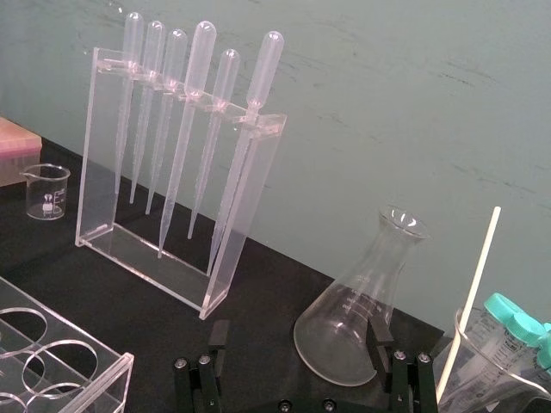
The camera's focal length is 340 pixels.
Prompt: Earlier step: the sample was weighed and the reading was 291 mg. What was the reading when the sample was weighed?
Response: The sample's reading was 291 mg.

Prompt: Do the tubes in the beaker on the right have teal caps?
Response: Yes, the tubes in that beaker have teal caps.

Prompt: What's the distance between pixel x=448, y=134 and the conical flask at x=344, y=318, in mm?
Response: 428 mm

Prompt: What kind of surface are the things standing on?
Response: A black tabletop

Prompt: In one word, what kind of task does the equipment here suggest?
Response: Labwork

Prompt: What's the depth of the conical flask at x=344, y=318 in this frame, in mm?
Response: 276 mm

